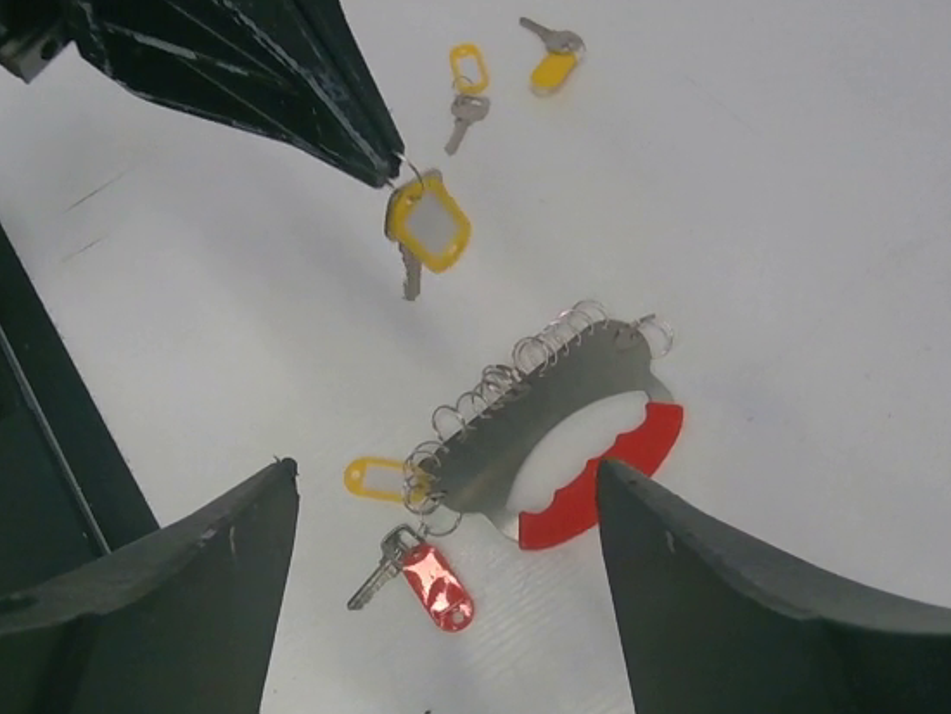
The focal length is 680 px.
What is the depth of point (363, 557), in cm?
36.2
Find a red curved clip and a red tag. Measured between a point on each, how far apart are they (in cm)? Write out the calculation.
Red curved clip: at (644, 446), depth ≈ 36.6 cm
Red tag: at (433, 580), depth ≈ 35.1 cm
Difference across the image ≈ 13.3 cm
Depth difference = 36.6 − 35.1 = 1.5 cm
Distance = √(difference across the image² + depth difference²) = √(13.3² + 1.5²) = 13.4 cm
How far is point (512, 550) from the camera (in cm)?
35.4
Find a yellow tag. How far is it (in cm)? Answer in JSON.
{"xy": [467, 57], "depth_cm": 48.9}
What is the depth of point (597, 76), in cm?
46.9
